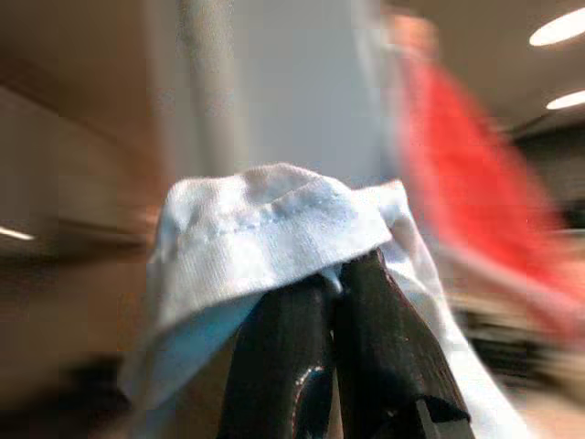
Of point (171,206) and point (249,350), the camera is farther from point (171,206).
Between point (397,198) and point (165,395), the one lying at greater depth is point (397,198).
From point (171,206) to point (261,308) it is 3.8 cm.
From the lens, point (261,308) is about 6.8 cm away.
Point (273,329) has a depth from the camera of 6.2 cm.
